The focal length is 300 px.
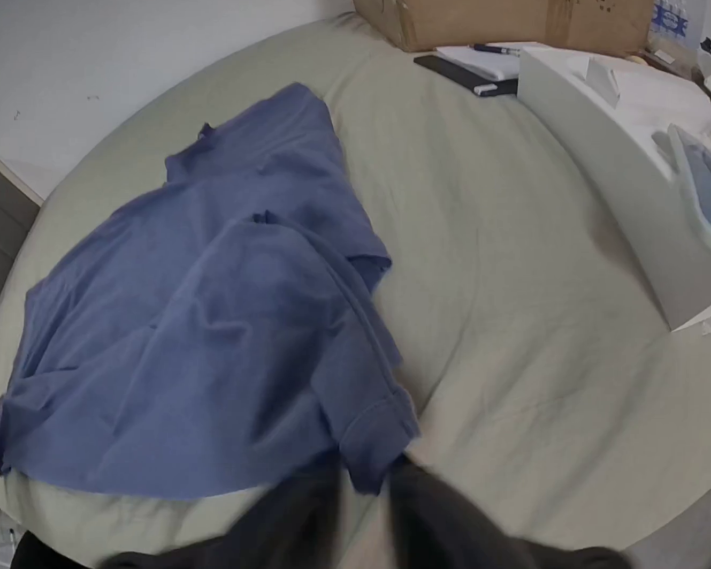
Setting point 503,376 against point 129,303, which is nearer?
point 503,376

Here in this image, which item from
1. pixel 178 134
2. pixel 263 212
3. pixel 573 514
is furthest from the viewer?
pixel 178 134

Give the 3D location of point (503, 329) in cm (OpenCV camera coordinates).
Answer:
(8.2, 2.3, 15.6)

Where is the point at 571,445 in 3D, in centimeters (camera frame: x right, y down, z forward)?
(11.2, 7.8, 11.5)

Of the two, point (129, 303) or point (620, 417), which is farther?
point (129, 303)

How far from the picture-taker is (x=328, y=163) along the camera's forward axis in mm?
244

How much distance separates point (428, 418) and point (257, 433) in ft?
0.30

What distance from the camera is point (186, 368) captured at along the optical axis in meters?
0.18

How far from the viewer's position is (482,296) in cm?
16.8

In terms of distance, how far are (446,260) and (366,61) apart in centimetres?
39.1

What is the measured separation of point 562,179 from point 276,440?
10.64 inches

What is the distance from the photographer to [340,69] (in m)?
0.39

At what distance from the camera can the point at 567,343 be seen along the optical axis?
0.465ft

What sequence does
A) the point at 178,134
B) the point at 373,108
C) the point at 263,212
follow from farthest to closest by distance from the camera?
the point at 178,134 → the point at 373,108 → the point at 263,212

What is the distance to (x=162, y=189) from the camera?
0.29 meters

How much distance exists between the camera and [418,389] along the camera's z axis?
0.495 ft

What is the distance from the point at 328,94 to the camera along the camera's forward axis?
1.130 ft

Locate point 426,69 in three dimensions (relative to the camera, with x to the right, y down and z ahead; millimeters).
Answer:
(90, -287, 336)

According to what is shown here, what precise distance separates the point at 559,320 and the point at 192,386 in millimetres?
227

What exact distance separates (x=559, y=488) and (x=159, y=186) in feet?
1.62

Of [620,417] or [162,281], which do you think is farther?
[162,281]

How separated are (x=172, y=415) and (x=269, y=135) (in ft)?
0.92

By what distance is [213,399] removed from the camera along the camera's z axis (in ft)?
0.53
